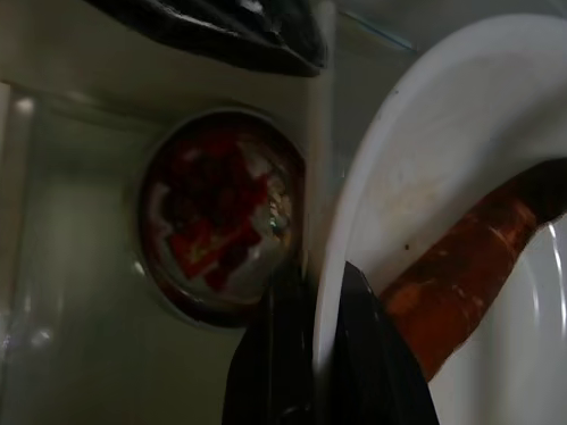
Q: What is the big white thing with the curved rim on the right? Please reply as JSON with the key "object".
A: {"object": "dish"}
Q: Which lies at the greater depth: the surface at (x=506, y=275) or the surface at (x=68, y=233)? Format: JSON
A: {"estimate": "surface at (x=68, y=233)"}
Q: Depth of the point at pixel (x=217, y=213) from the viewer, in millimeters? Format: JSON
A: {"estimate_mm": 398}
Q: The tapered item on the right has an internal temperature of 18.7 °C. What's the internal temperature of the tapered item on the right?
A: Its internal temperature is 18.7 °C.
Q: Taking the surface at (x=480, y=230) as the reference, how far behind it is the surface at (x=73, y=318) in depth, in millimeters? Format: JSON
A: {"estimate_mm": 226}
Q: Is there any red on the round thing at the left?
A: Yes, the round thing at the left has red patches in it.
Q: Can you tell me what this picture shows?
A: A dim, blurry close-up shows a white dish with a tapered orange-brown item in it, a round thing with red patches on the left, and dark gripper fingers at the bottom.
